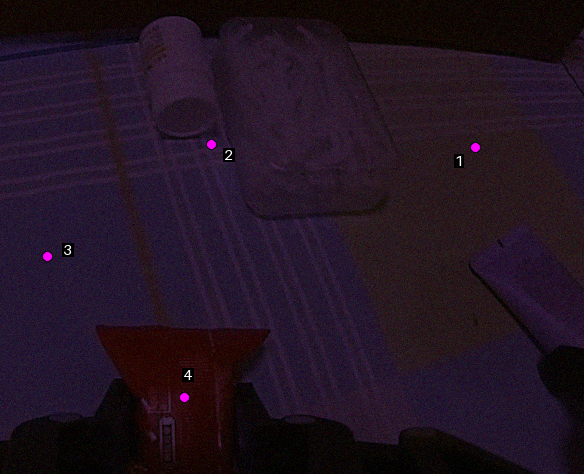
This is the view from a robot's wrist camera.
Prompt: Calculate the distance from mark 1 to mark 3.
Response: 0.203 metres

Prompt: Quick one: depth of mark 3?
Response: 0.180 metres

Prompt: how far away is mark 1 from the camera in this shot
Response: 0.269 metres

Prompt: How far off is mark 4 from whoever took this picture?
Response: 0.137 metres

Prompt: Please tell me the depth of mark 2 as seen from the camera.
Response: 0.223 metres

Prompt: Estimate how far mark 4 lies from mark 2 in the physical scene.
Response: 0.116 metres

